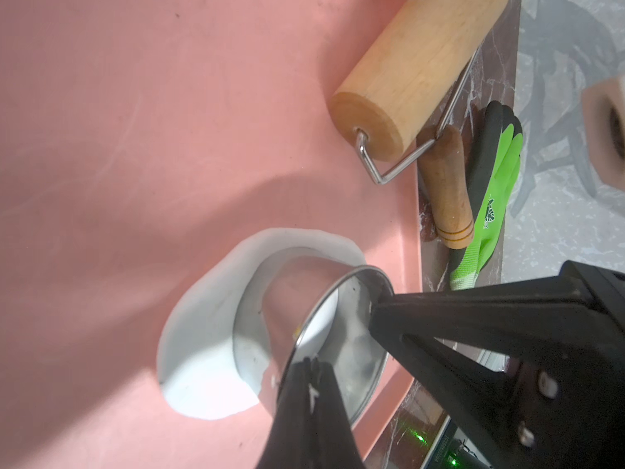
To bring the wooden roller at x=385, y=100 horizontally closer to the green glove, is moving it rightward in the image the wrong way?
no

A robot computes the horizontal offset from the wooden roller to the green glove in image pixels, with x increasing rightward. Is that offset negative or positive?
positive

If a cord tied at the lens exactly reached the green glove, would it be too short for the wooden roller?
no

Is it correct to say that the wooden roller sits nearer to the camera than the green glove?
yes

